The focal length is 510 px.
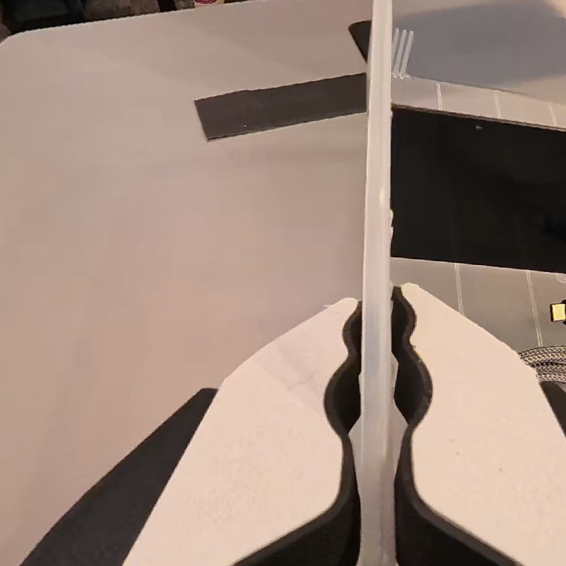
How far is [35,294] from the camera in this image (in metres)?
0.292

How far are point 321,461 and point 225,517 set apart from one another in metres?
0.016

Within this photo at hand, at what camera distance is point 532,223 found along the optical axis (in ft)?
0.633

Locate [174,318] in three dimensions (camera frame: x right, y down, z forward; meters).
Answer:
(-0.051, 0.021, 0.269)

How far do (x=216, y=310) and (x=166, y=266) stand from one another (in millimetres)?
43

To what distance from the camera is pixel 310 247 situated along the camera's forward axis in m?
0.287

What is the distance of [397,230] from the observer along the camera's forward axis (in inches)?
8.12

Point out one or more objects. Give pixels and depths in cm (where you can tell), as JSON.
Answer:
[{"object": "clear plastic bin", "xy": [380, 126]}, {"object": "table", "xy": [153, 238], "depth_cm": 30.8}]

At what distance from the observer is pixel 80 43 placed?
45.9cm

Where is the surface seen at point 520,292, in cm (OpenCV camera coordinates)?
(10.7, 0.5, 21.2)

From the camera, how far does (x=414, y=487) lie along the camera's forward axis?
6.8 cm

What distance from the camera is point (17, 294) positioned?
29.4cm

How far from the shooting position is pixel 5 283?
30.0cm
